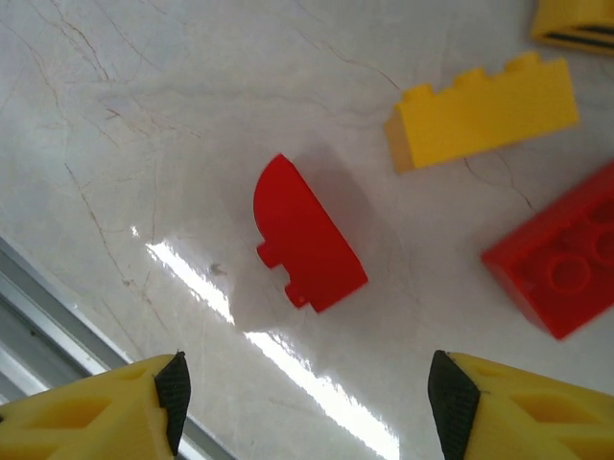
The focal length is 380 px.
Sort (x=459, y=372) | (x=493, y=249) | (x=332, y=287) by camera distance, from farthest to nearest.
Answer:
(x=493, y=249)
(x=332, y=287)
(x=459, y=372)

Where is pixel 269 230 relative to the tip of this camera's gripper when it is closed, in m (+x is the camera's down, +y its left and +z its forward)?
(-0.035, 0.012, 0.022)

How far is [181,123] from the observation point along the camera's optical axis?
0.474 ft

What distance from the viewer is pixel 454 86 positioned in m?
0.111

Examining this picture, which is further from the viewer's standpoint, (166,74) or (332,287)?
(166,74)

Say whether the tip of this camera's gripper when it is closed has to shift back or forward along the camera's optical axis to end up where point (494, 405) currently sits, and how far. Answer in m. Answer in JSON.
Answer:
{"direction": "back", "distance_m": 0.029}

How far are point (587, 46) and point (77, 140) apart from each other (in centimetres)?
19.0

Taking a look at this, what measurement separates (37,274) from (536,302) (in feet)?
0.621

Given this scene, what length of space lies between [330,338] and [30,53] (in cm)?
16.2

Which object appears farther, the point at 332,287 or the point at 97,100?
the point at 97,100

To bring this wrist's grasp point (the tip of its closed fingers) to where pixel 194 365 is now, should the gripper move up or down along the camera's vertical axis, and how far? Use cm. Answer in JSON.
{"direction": "down", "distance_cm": 2.0}

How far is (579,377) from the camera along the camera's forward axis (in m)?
0.143

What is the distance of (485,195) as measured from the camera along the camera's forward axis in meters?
0.139

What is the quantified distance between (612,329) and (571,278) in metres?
0.041

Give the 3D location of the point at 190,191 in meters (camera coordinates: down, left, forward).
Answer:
(-0.016, 0.044, 0.147)

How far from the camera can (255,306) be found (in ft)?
0.490

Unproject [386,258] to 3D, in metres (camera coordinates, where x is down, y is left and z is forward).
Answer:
(0.010, -0.032, 0.144)

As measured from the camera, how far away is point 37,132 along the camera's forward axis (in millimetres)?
149

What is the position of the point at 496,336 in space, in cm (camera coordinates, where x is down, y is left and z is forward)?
(4.1, -7.5, 14.4)

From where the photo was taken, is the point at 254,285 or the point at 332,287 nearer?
the point at 332,287

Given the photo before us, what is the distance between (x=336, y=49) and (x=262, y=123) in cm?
3.8

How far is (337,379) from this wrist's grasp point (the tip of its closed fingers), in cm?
6.3

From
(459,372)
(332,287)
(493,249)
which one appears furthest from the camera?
(493,249)

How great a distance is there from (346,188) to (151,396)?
0.317 ft

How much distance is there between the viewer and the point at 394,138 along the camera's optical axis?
12.6cm

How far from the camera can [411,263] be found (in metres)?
0.144

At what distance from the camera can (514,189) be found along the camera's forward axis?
138 millimetres
